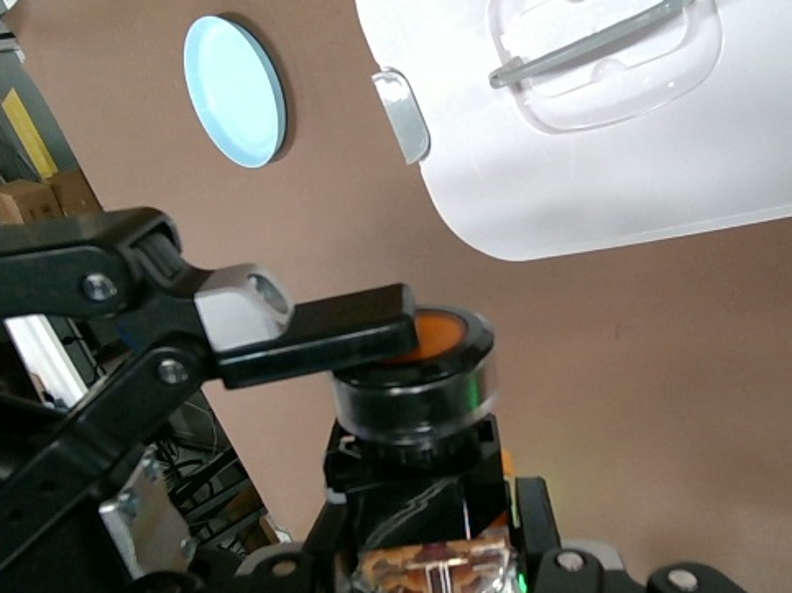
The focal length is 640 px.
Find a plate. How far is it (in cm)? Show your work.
Position in the image: (232, 78)
Opposite edges: (204, 16), (265, 163)
Size in the image = √((265 − 204)² + (163 − 16)²) = 159 px
Real size ≈ 18.6 cm
Depth = focal length × real size ÷ size in the image = 640 × 18.6 ÷ 159 = 74.9 cm
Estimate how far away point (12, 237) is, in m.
0.159
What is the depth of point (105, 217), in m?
0.165
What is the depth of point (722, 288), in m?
0.513
